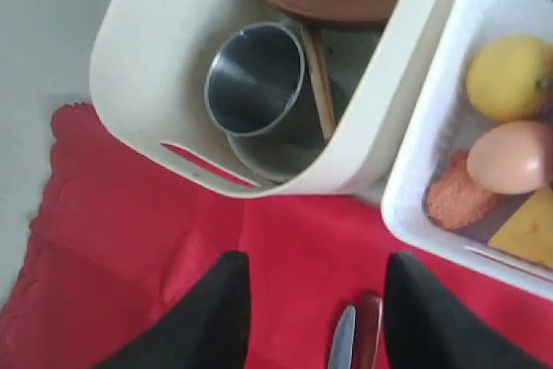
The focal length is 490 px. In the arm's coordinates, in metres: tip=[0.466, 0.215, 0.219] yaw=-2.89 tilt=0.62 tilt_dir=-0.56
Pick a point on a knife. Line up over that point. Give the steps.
Knife: at (340, 359)
Spot straight below the gripper: (446, 234)
Gap right in the picture ≈ -0.083 m
Gap up in the picture ≈ -0.096 m
Picture right, in the arm's axes = (cos(yaw), sin(yaw)) = (cos(-2.89), sin(-2.89)) = (-0.969, -0.249)
Picture up, in the arm's axes = (-sin(yaw), cos(yaw)) = (0.249, -0.969)
Move = gap right * picture right + gap up * picture up = -0.083 * (-0.969, -0.249) + (-0.096) * (0.249, -0.969) = (0.057, 0.114) m
Target = tip + move = (0.466, 0.215) + (0.057, 0.114) = (0.523, 0.329) m
Length of the move = sqrt(0.057^2 + 0.114^2) = 0.127 m
Lined up before the move (within 0.02 m)? 0.127 >= 0.02, so no
